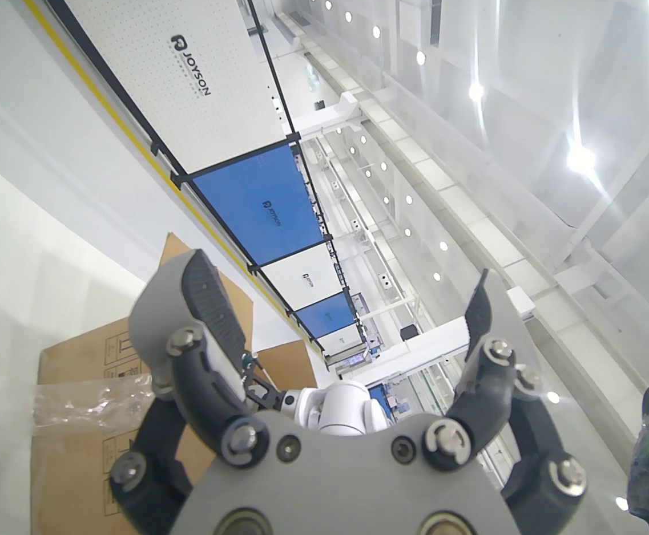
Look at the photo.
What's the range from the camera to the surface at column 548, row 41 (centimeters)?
354.8 centimeters.
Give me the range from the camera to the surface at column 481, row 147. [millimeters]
5710 millimeters.
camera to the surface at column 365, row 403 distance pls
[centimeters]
41.7 centimeters.
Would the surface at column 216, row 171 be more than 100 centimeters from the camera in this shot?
Yes.
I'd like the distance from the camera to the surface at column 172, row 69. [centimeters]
185.9 centimeters.
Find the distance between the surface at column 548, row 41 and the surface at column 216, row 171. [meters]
5.273 meters.
